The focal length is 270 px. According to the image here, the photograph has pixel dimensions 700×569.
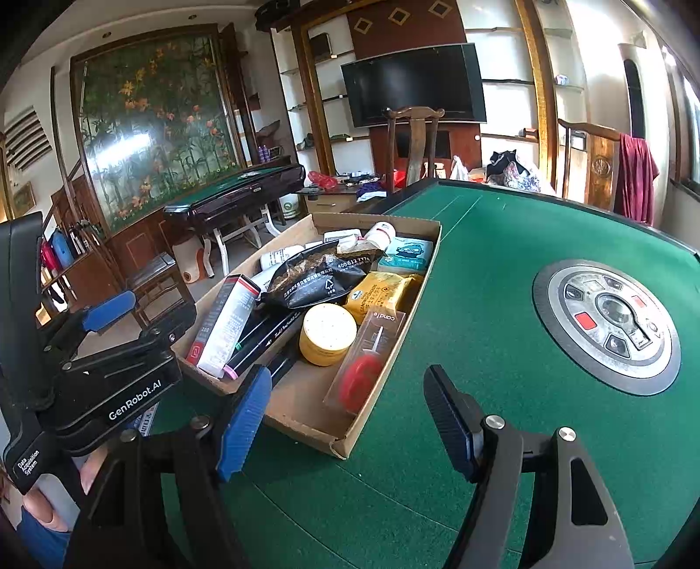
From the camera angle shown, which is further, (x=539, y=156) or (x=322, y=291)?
(x=539, y=156)

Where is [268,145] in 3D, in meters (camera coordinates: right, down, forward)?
(-1.004, -1.932, 2.967)

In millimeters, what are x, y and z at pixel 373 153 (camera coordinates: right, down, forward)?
(265, -1436, 2444)

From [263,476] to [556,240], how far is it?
1.602 ft

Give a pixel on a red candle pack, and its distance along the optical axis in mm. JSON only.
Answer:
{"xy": [368, 363], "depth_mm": 189}

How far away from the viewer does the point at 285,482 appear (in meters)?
0.144

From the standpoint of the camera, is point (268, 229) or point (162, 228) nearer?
point (268, 229)

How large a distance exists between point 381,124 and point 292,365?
251.1 centimetres

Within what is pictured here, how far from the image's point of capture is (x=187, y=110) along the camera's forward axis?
206.9cm

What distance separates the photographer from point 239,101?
2526 mm

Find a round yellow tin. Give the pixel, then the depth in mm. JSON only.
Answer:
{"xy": [327, 333], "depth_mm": 197}

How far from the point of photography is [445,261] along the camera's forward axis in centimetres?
33.1

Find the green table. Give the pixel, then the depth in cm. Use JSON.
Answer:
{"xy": [481, 315], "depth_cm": 24.1}

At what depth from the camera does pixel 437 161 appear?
6.766 feet

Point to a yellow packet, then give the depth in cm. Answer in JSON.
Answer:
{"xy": [381, 291], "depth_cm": 24.3}

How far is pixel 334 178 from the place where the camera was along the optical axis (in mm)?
2671

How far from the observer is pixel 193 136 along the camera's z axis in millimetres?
2262

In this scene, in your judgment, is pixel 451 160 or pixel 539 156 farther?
pixel 451 160

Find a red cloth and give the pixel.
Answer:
(637, 175)

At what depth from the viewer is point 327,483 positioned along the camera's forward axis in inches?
5.56

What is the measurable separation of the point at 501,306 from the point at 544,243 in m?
0.197

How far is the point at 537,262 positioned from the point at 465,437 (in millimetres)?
331

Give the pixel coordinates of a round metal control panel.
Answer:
(608, 324)
